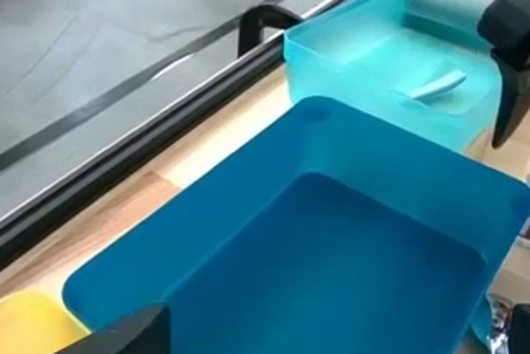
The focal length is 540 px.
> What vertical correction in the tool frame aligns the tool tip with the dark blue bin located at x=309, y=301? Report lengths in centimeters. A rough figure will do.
11 centimeters down.
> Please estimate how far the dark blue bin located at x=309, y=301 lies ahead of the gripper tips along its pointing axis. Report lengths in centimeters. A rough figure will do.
Around 23 centimeters.
